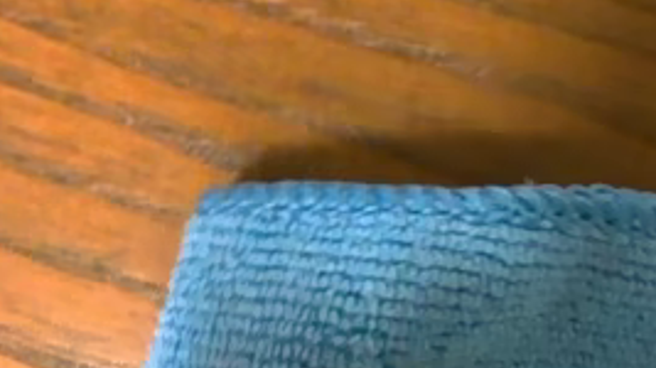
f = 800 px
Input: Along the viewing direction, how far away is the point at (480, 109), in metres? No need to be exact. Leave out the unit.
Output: 0.10
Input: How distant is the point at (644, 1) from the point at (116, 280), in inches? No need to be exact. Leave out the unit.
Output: 3
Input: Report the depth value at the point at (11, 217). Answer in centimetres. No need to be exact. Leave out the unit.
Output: 11
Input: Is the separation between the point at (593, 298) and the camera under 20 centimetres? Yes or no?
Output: yes
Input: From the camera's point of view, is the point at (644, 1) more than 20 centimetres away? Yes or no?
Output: no
